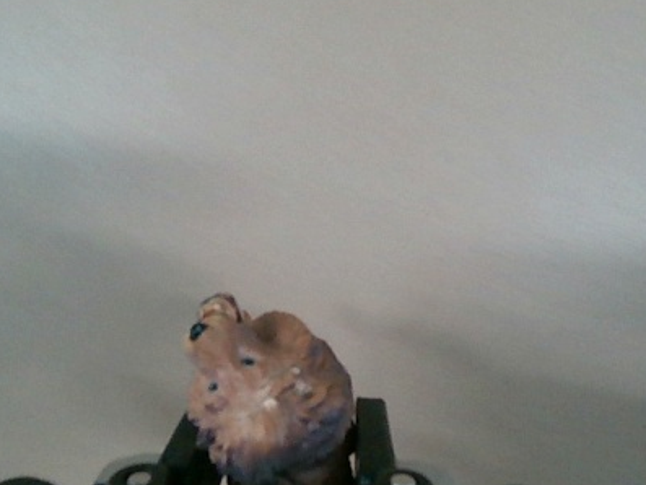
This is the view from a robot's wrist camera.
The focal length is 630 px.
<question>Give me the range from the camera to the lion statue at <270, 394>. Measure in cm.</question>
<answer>12.6 cm.</answer>
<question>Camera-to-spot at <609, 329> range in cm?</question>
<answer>26.1 cm.</answer>
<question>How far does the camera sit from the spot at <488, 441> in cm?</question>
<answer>26.7 cm.</answer>
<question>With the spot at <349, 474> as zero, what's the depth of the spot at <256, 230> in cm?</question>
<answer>12.3 cm.</answer>
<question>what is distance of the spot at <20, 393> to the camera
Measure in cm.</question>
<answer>27.6 cm.</answer>
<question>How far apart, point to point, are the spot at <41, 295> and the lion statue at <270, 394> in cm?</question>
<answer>18.4 cm.</answer>
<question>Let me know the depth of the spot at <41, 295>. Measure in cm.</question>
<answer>27.2 cm.</answer>
